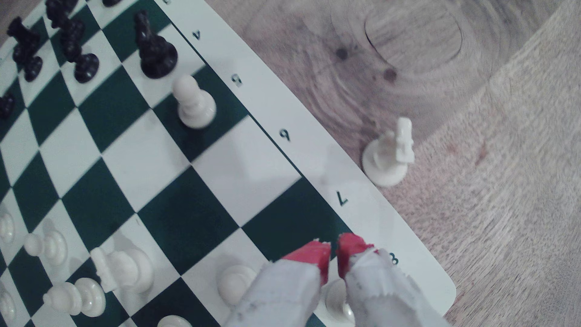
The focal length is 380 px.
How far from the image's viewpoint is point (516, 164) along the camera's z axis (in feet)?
0.586

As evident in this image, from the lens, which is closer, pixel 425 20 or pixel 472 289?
pixel 472 289

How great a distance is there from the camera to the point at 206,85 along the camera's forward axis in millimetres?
178

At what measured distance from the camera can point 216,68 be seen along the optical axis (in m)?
0.180

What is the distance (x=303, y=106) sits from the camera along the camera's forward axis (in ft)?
0.581

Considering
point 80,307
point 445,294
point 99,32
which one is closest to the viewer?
point 80,307

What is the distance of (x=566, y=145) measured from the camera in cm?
18.5

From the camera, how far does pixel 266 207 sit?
0.165 metres

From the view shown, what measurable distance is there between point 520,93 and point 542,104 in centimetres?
2.1

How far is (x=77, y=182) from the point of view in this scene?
16.3cm

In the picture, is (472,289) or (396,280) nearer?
(396,280)

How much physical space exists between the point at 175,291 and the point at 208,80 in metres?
0.104

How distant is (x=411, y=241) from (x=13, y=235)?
0.227m

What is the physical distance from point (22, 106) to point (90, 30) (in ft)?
0.233

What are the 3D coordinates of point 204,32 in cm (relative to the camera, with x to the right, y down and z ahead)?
(-5.5, -7.6, 18.5)

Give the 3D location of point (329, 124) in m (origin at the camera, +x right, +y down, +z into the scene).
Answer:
(0.012, -0.022, 0.177)

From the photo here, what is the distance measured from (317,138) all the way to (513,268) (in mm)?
126

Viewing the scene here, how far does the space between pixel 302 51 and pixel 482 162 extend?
111 millimetres

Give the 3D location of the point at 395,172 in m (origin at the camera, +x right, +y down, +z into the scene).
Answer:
(0.042, 0.001, 0.172)

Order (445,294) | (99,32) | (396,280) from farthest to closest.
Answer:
1. (99,32)
2. (445,294)
3. (396,280)

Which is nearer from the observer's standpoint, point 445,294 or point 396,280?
point 396,280

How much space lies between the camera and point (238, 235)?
162mm

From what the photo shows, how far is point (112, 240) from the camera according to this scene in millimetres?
158
